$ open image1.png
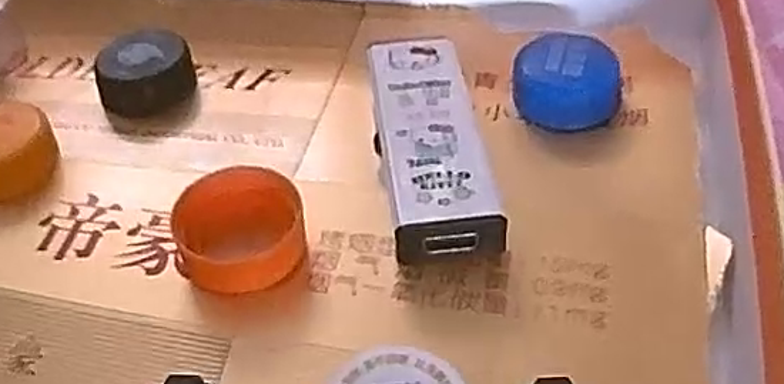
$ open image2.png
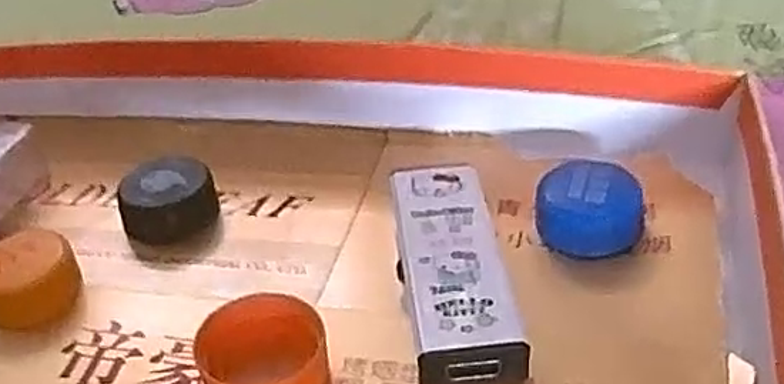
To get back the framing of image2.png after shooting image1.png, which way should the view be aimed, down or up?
up
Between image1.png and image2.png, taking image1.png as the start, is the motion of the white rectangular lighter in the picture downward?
yes
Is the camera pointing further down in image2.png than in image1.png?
no
